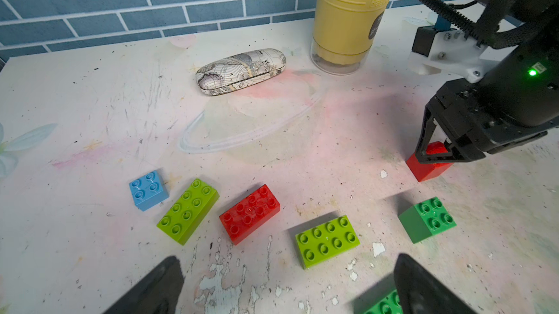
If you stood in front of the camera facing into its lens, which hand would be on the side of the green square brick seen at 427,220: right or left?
left
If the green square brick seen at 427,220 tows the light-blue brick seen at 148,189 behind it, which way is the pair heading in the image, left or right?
right
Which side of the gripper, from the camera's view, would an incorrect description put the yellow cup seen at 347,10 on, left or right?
left
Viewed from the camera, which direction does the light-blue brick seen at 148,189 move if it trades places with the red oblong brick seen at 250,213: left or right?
right
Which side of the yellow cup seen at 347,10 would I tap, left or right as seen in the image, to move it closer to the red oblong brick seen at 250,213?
right
